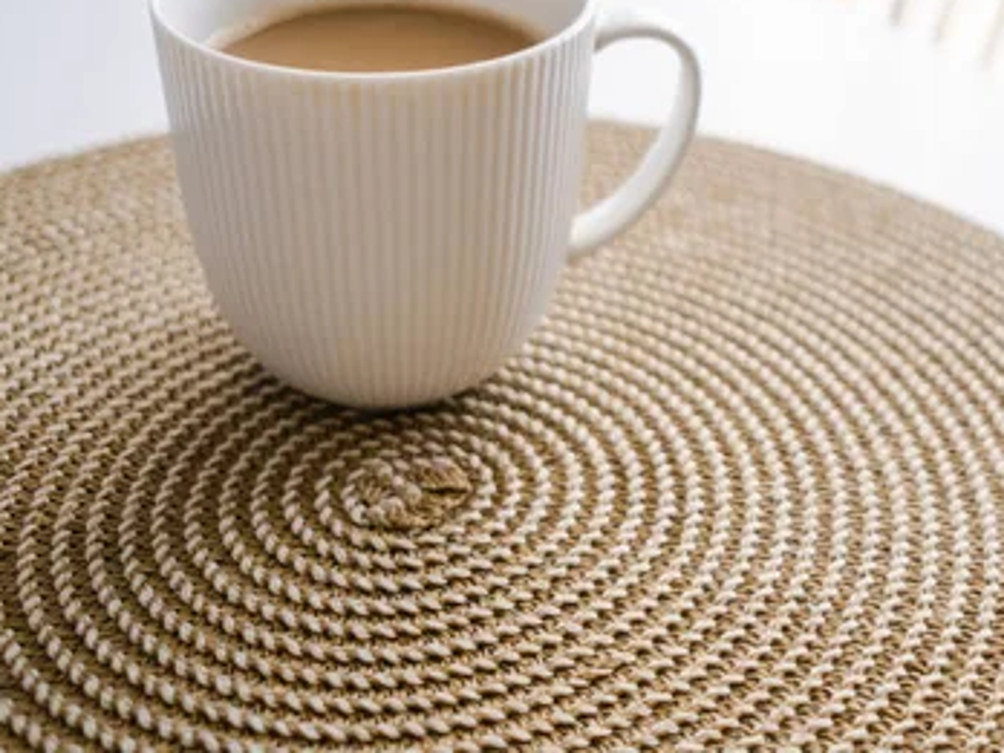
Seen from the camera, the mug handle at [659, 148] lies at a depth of 54cm.
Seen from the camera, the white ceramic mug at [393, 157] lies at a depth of 47cm.
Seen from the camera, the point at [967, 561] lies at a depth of 49cm.
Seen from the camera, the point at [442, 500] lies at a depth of 49cm.
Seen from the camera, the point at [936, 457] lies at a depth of 52cm.
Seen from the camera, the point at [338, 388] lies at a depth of 50cm.
